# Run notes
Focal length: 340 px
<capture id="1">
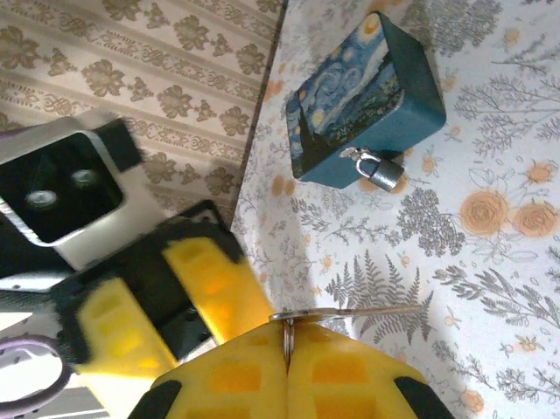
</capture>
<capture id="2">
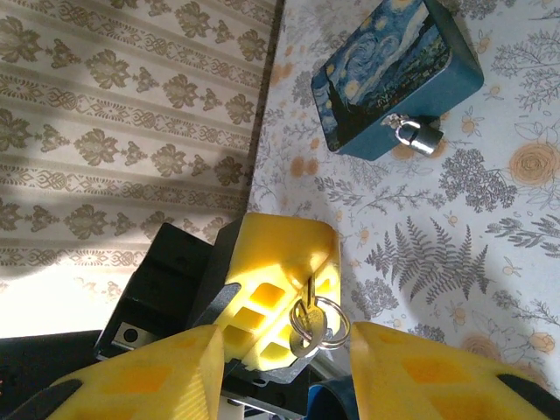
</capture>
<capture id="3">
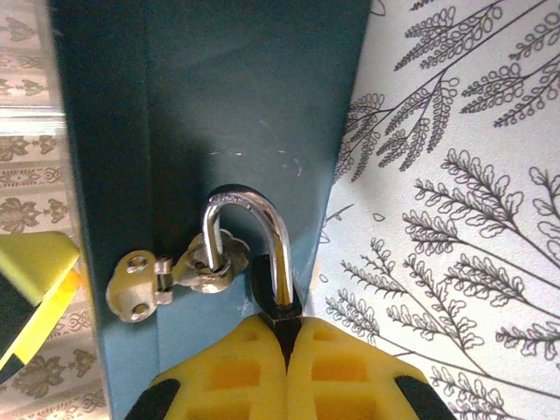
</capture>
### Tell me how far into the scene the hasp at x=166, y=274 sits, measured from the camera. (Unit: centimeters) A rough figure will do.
9cm

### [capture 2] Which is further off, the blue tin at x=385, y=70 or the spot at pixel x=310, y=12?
the spot at pixel x=310, y=12

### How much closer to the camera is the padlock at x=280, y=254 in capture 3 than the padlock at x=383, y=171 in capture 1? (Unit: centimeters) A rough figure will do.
29cm

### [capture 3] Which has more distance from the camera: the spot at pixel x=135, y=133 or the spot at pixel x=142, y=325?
the spot at pixel x=142, y=325

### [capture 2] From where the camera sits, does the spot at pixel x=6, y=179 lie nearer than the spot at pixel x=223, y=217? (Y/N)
Y

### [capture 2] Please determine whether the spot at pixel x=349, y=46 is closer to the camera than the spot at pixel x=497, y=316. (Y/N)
N

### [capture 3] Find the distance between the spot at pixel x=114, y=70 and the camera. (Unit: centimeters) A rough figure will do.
7cm

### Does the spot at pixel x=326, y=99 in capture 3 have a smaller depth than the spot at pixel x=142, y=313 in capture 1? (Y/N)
Y

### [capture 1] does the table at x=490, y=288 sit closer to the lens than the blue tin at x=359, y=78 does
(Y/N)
Y

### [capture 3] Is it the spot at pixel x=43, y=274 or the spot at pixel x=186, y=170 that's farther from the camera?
the spot at pixel x=43, y=274

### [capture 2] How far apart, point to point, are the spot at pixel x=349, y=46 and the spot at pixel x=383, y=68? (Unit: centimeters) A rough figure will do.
7cm

